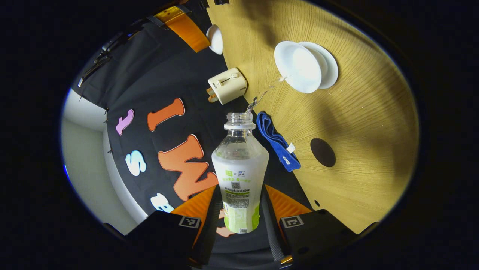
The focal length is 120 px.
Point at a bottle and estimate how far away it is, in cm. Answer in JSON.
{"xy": [240, 156], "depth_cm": 9.8}
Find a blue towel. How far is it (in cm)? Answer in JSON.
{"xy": [288, 159], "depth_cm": 48.9}
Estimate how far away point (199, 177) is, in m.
0.558
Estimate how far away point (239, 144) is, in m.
0.105
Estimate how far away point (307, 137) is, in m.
0.292
